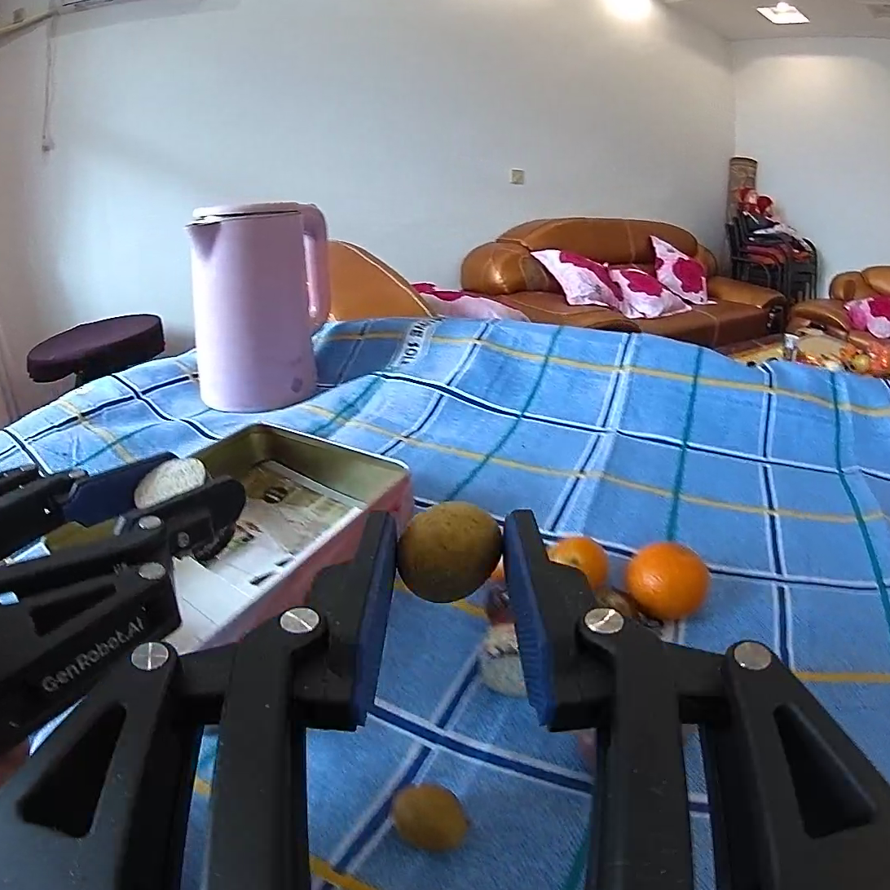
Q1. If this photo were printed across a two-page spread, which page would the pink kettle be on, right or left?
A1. Left

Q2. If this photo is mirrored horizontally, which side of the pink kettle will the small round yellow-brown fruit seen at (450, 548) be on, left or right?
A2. Left

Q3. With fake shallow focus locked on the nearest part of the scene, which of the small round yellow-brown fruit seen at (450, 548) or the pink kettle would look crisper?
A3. The small round yellow-brown fruit

